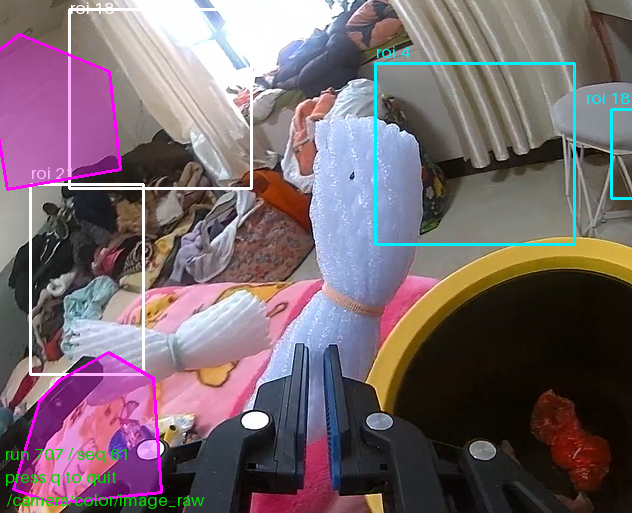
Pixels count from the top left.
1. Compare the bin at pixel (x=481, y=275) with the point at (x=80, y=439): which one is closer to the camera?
The bin at pixel (x=481, y=275)
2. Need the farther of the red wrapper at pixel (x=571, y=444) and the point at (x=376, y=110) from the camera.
The point at (x=376, y=110)
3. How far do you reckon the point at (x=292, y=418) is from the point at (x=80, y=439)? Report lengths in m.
0.684 m
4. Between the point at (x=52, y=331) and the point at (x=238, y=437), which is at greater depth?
The point at (x=52, y=331)
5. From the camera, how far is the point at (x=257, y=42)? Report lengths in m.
2.107 m
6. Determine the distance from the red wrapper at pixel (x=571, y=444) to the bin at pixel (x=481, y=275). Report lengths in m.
0.250 m
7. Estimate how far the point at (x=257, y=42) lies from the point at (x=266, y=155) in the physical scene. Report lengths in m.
1.080 m
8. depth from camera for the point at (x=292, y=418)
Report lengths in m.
0.080 m
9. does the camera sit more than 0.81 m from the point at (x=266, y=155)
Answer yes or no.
Yes
